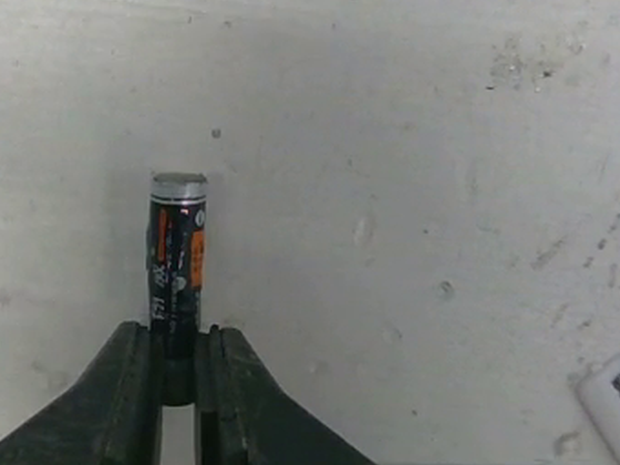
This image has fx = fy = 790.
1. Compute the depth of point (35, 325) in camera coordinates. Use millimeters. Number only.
150
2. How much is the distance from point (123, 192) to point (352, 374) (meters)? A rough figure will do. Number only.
0.06
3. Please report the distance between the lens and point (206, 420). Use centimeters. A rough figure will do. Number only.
11
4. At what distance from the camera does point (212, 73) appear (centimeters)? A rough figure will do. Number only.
15
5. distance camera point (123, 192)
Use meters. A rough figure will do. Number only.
0.15
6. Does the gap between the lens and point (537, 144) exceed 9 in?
No.
